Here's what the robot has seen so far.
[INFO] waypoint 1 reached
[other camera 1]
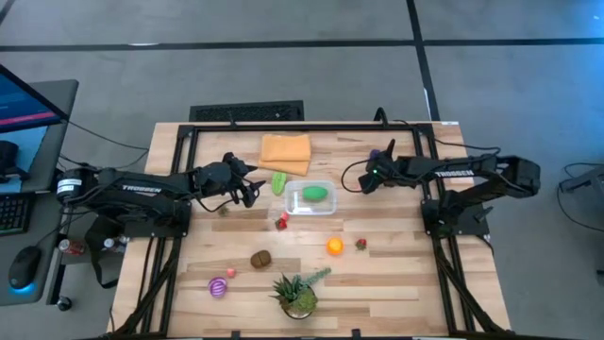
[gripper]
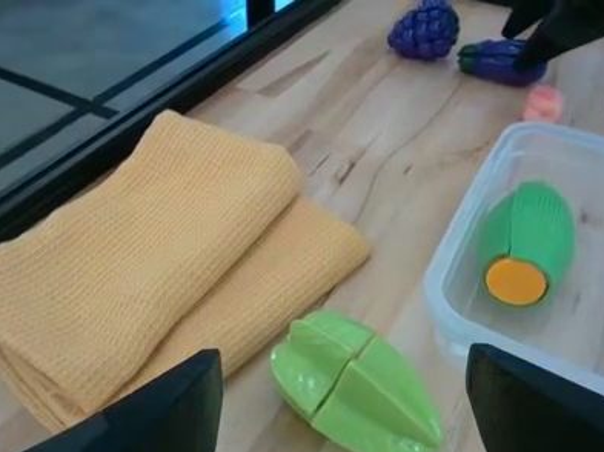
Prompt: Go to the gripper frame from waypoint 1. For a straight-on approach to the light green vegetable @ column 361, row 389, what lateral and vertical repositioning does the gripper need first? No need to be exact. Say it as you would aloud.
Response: right by sixteen millimetres, down by fifty-four millimetres

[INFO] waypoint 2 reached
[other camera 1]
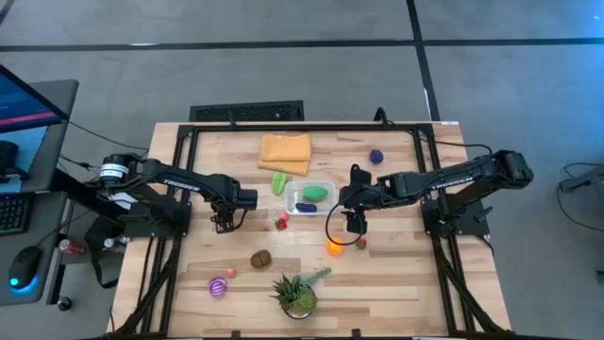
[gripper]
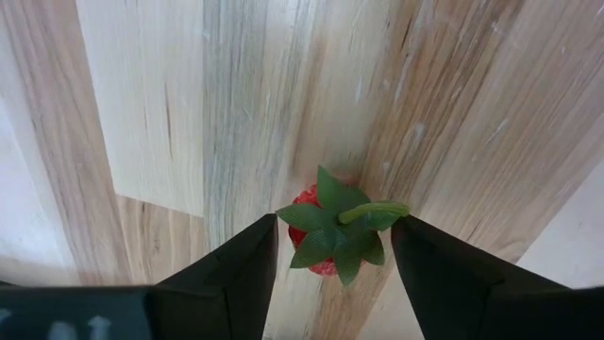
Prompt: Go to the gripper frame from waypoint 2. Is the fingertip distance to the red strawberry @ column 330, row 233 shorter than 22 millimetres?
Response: yep

